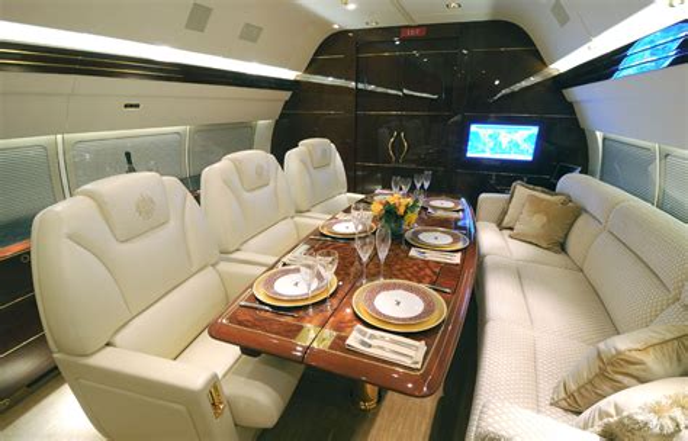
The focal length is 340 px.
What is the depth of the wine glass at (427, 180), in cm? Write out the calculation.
Edges: (427, 170), (426, 191)
Physical size across the view: about 16.6 cm
Apparent size = sqrt((427 - 426)^2 + (191 - 170)^2) = 21 px
Depth = focal length * physical size / apparent size = 340 * 16.6 / 21 = 268.8 cm
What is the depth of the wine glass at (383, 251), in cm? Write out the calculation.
Edges: (383, 223), (383, 279)
Physical size across the view: about 24.7 cm
Apparent size = 279 - 223 = 56 px
Depth = focal length * physical size / apparent size = 340 * 24.7 / 56 = 150.0 cm
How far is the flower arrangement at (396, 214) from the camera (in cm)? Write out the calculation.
Edges: (370, 207), (421, 207)
Physical size across the view: about 27.6 cm
Apparent size = 421 - 370 = 51 px
Depth = focal length * physical size / apparent size = 340 * 27.6 / 51 = 184.0 cm
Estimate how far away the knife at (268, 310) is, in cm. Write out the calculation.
Edges: (239, 303), (297, 315)
Physical size across the view: about 22.7 cm
Apparent size = sqrt((297 - 239)^2 + (315 - 303)^2) = 59 px
Depth = focal length * physical size / apparent size = 340 * 22.7 / 59 = 130.8 cm
